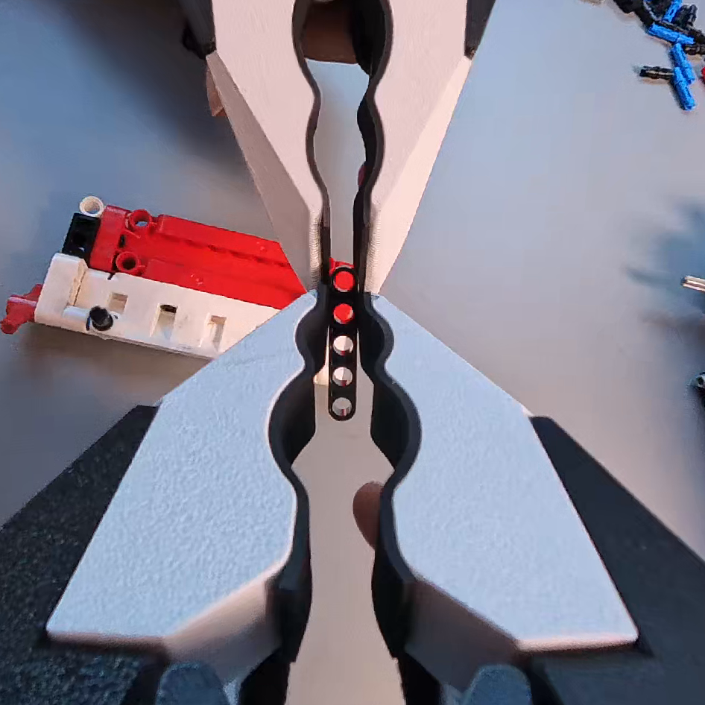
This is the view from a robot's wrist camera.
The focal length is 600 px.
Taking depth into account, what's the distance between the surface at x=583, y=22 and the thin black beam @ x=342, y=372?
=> The real-world distance between the surface at x=583, y=22 and the thin black beam @ x=342, y=372 is approximately 10.8 in.
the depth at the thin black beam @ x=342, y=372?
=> In this image, the depth of the thin black beam @ x=342, y=372 is roughly 5.7 in.
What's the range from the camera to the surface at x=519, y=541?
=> In this image, the depth of the surface at x=519, y=541 is roughly 2.9 in.
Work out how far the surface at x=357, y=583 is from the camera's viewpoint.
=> Looking through the camera, the surface at x=357, y=583 is about 7.4 in away.
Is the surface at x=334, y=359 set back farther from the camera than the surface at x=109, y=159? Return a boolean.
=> False
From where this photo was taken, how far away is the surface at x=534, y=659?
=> Relative to the camera, the surface at x=534, y=659 sits at a depth of 2.5 in.
